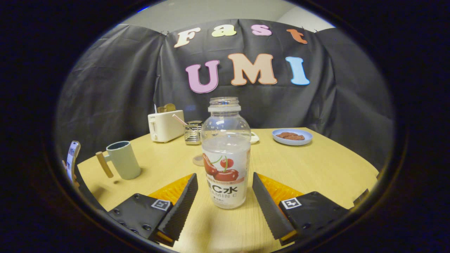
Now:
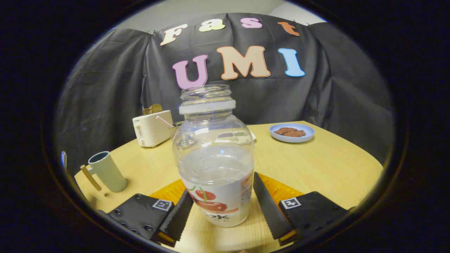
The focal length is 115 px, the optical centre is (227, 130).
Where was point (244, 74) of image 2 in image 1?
[253, 81]
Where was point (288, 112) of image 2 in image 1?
[291, 119]
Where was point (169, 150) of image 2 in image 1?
[181, 146]
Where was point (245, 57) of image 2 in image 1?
[254, 65]
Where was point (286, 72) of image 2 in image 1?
[292, 80]
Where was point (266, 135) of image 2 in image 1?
[268, 137]
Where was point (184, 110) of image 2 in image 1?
[211, 109]
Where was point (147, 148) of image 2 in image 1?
[159, 143]
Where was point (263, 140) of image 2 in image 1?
[265, 142]
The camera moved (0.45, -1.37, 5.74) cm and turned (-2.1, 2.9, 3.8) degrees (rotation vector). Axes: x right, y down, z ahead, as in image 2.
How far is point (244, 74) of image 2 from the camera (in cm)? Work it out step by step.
Match in image 1: (253, 81)
Lens distortion: too large to triangulate
Depth by eye ≈ 67.5 cm
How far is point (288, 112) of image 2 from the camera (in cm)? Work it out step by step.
Match in image 1: (291, 119)
Lens distortion: too large to triangulate
Depth by eye ≈ 69.7 cm
